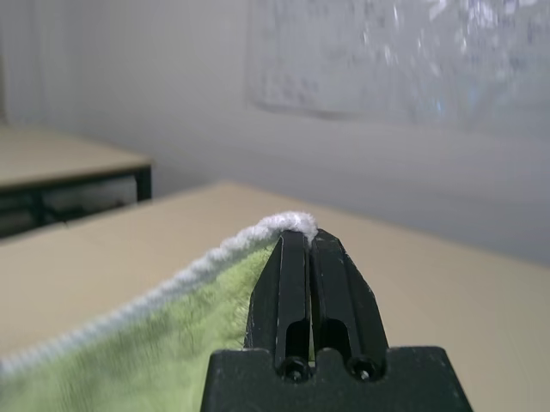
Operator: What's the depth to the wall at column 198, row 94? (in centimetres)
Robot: 144.3 cm
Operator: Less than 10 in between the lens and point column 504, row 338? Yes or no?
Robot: no
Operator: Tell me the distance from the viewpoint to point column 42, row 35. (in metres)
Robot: 1.788 m
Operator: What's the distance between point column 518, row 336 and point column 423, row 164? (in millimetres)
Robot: 598 mm
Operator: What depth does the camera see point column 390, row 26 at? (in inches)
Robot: 39.1 in
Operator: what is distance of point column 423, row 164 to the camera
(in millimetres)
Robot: 1054 mm
